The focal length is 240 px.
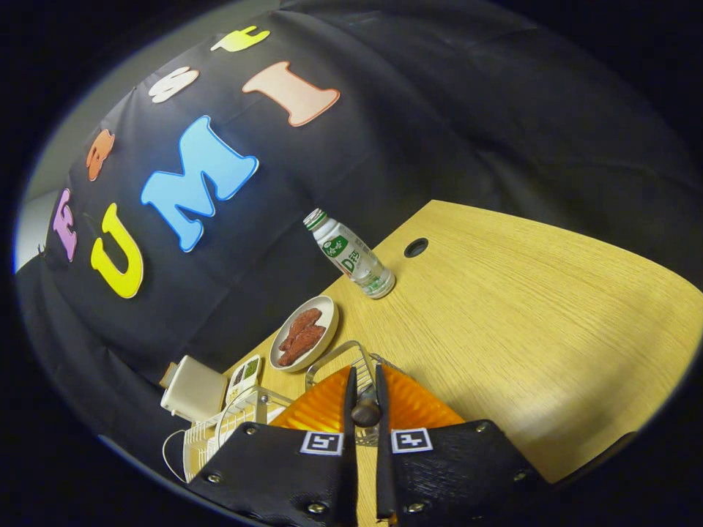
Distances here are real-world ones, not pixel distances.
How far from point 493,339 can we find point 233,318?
0.692 m

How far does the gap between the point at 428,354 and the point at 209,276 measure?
24.60 inches

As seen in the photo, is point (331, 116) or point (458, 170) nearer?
point (331, 116)

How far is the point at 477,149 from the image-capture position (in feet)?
1.743

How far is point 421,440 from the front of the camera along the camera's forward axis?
0.056 meters

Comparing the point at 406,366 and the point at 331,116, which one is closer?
the point at 406,366

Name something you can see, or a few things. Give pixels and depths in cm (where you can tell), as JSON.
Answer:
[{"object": "translucent orange ribbed plastic plate", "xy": [405, 402], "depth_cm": 9.0}, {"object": "white wire dish rack", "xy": [225, 432]}, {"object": "light wood tabletop", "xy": [537, 330], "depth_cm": 16.7}]

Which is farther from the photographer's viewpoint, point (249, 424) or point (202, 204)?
point (202, 204)

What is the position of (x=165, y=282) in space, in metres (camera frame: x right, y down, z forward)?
(-0.592, 0.061, 0.592)

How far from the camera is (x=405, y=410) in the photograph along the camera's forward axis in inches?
3.32

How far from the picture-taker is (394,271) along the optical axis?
467 millimetres

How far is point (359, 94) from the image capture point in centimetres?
49.0

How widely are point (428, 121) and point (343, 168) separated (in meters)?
0.281

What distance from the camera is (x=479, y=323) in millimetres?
229

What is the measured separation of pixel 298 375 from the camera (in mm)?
384

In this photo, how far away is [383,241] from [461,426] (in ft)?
1.938

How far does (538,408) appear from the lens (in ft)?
0.354

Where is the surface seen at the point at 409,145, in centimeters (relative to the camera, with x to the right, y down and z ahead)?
(14.8, -36.5, 55.6)
